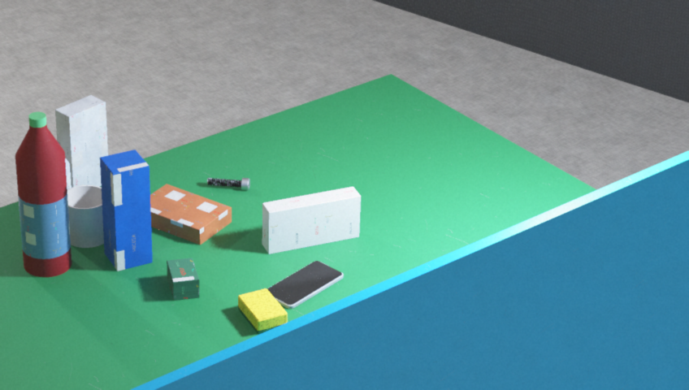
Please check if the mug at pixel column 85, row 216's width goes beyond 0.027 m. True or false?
True.

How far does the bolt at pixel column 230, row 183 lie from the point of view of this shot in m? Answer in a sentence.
The depth is 3.42 m.

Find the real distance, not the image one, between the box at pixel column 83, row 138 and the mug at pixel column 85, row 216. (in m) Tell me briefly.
roughly 0.21 m

